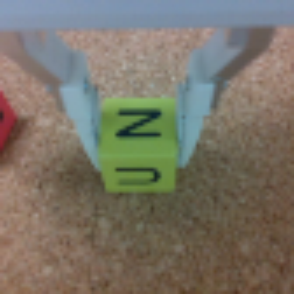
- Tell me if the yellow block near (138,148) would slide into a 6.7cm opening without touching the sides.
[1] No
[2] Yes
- [2]
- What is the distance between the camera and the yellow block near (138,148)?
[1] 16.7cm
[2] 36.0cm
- [1]
